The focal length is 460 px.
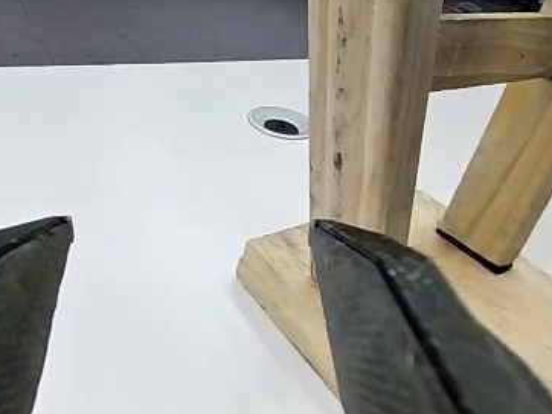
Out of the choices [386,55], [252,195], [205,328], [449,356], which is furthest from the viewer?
[252,195]

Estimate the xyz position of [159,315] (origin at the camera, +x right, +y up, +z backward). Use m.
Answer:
(-0.054, -0.051, -0.210)

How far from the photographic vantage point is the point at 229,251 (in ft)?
0.841

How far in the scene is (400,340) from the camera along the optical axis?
65mm

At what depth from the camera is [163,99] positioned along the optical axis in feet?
1.276

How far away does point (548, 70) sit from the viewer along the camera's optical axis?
20.9 centimetres

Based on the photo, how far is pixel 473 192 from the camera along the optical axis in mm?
256

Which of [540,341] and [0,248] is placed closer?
[0,248]

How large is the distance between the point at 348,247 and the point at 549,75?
17.3 cm

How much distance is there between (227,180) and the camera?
0.314 m

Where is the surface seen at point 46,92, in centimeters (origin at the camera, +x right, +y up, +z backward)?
(-18.6, 9.4, -35.3)

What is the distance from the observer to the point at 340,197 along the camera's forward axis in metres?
0.177

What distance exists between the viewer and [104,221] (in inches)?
9.86

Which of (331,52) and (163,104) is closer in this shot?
(331,52)

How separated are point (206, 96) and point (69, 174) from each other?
168 millimetres

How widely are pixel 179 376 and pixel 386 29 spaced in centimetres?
15.0

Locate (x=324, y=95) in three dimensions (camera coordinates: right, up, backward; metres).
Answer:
(0.016, 0.040, -0.168)

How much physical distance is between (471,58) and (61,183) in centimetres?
22.3

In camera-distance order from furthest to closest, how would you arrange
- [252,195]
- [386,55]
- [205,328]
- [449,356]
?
[252,195] > [205,328] > [386,55] > [449,356]

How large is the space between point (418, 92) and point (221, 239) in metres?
0.143

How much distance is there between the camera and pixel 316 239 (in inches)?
3.99

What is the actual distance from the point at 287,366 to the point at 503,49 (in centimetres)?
15.4

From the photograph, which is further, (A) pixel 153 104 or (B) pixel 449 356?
(A) pixel 153 104
